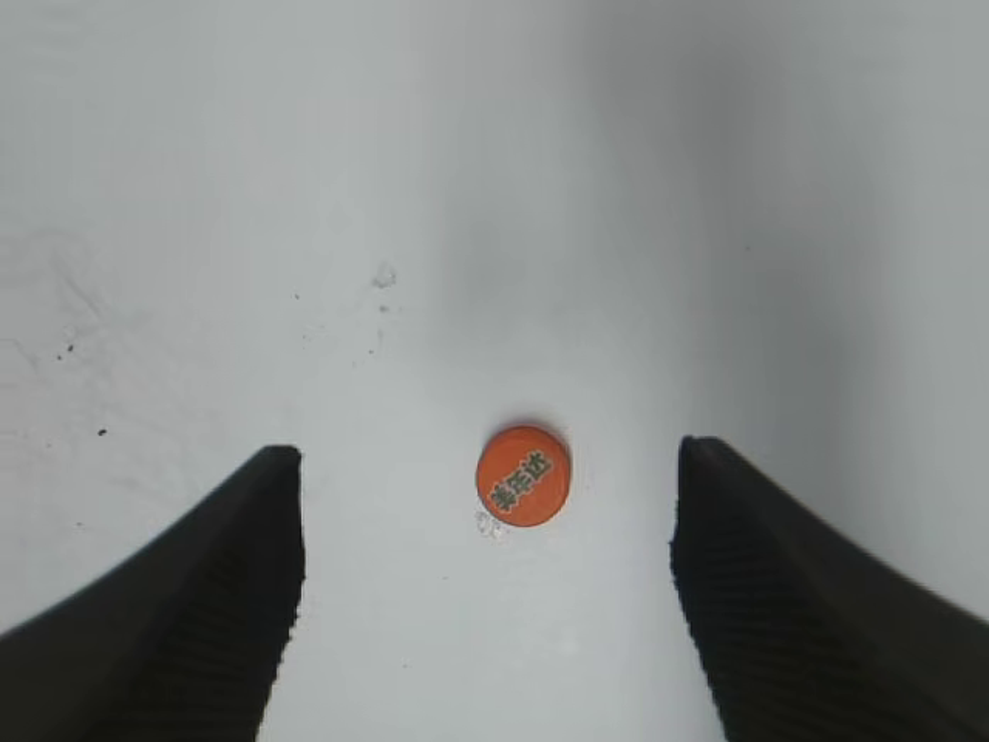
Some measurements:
(1) Identify whether the cap at pixel x=521, y=475 is left or right of the gripper in the image.
Solution: Right.
(2) Advance the TCP 110 millimeters along its approach direction: would it remain short of the cap at pixel x=521, y=475? Reply YES or NO.
Solution: NO.
